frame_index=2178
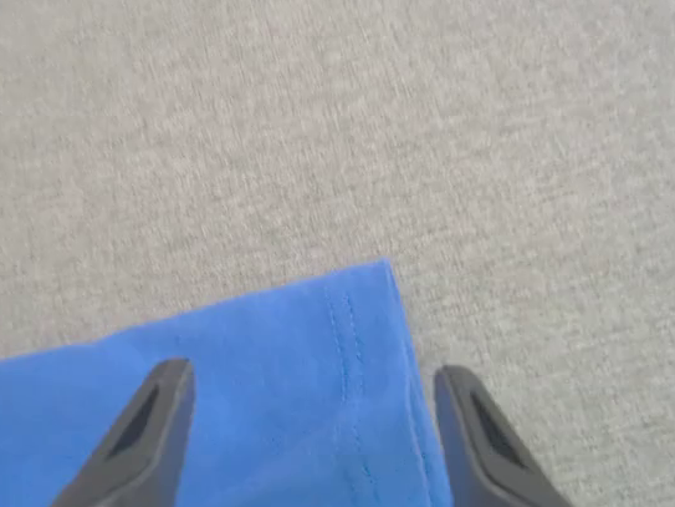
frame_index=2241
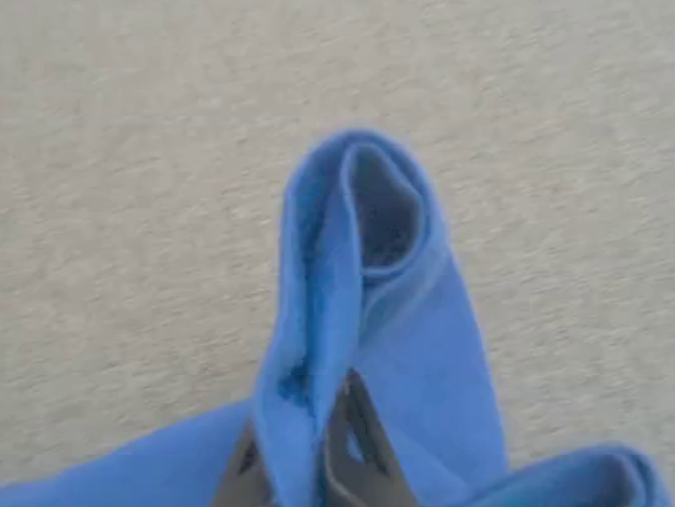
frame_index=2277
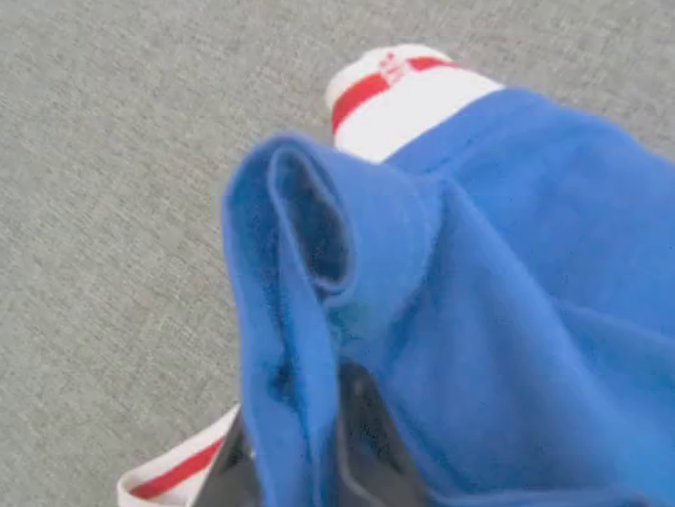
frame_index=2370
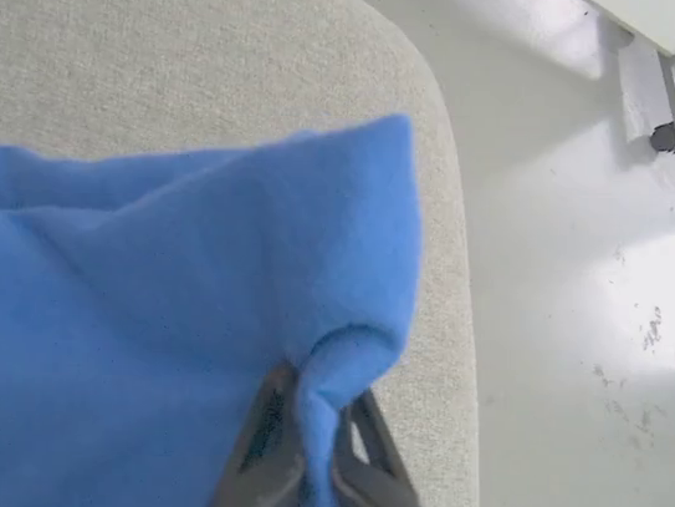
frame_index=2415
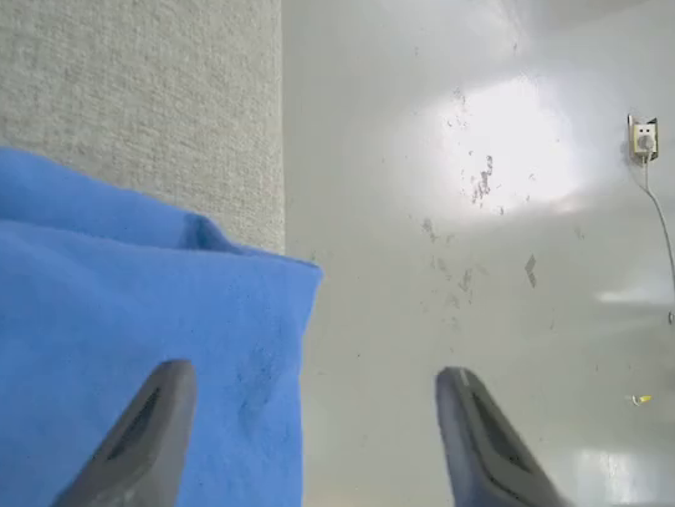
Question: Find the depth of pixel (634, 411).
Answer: 1.577 m

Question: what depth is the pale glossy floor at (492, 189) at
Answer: 1.113 m

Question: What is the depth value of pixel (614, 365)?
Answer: 1.493 m

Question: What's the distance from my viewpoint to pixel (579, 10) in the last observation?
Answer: 1.491 m

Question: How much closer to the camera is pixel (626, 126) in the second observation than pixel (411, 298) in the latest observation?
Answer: 0.699 m

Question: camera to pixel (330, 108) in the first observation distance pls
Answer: 0.208 m

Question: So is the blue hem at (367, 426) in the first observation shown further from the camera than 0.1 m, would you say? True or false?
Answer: True

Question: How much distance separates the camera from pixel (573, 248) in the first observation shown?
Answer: 0.175 m

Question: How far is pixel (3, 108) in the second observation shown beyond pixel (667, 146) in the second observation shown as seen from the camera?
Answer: 0.037 m

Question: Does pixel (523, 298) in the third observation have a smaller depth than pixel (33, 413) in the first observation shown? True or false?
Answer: True

